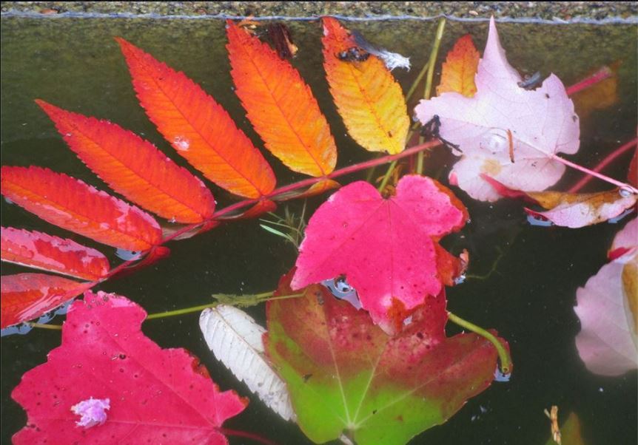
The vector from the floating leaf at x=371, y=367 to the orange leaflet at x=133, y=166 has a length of 111 mm.
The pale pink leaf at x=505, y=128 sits 329 mm from the camera.
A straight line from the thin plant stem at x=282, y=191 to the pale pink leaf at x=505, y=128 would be 85 mm long.
